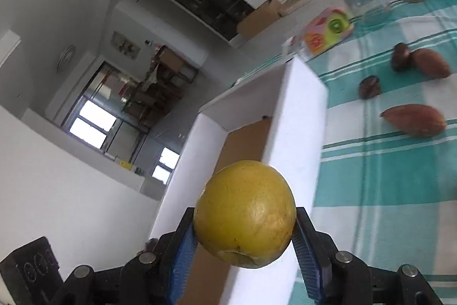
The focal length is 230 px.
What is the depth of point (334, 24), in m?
0.419
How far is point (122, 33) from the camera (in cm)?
377.8
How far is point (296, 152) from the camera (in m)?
0.301
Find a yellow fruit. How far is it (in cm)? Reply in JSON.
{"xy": [245, 211], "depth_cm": 8.7}
